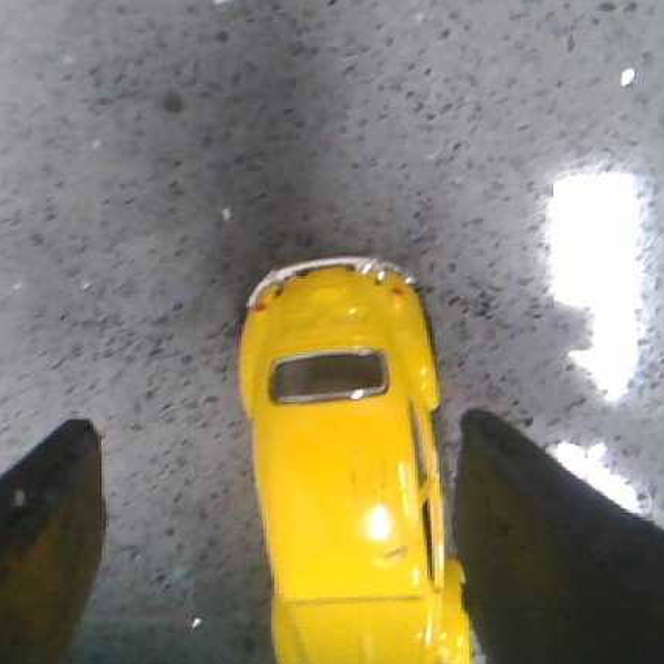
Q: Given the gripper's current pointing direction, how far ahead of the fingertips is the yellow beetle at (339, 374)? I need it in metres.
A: 0.048 m.
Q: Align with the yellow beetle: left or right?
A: Right.
